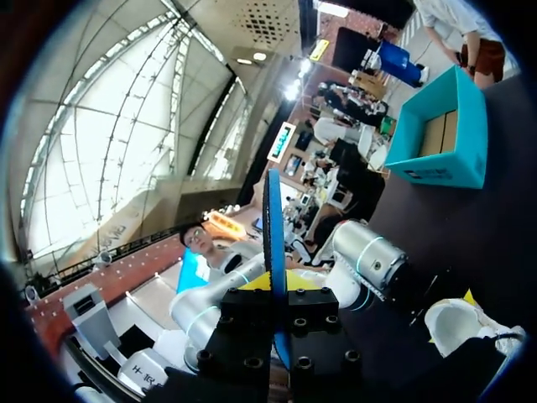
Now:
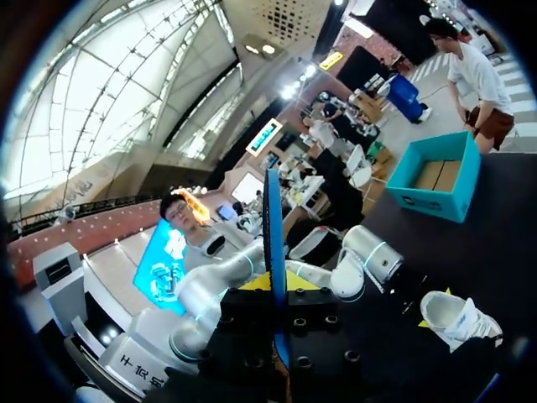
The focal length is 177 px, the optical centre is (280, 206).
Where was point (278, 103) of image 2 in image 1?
[285, 106]
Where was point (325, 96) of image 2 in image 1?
[324, 86]
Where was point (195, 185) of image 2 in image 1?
[227, 204]
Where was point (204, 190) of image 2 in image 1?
[236, 207]
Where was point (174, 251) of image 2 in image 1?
[204, 274]
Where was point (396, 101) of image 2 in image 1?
[391, 70]
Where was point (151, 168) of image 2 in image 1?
[180, 198]
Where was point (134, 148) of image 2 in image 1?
[159, 183]
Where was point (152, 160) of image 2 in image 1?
[179, 191]
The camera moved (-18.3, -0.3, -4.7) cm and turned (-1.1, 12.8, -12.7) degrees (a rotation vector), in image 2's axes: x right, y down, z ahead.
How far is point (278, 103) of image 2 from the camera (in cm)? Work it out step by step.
Same point in image 1: (285, 106)
Lens distortion: too large to triangulate
Depth by eye: about 631.3 cm
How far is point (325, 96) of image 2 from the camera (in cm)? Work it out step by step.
Same point in image 1: (324, 86)
Lens distortion: too large to triangulate
Depth by eye: about 366.2 cm
